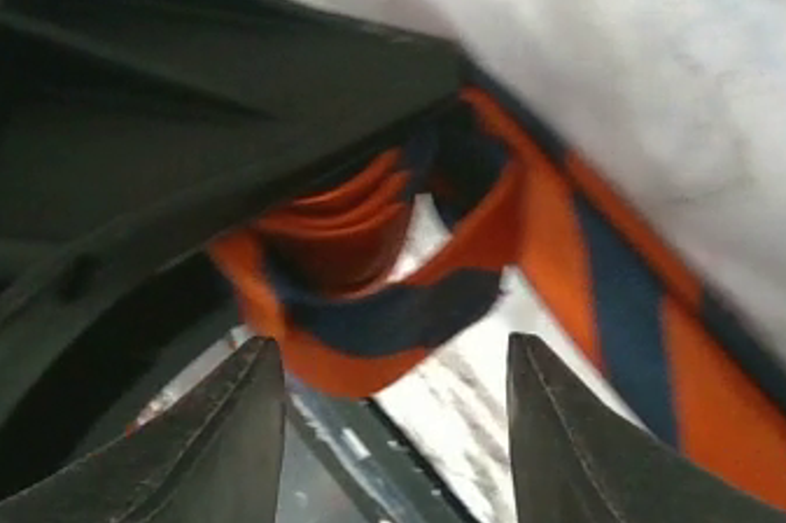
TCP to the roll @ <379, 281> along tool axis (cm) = 2
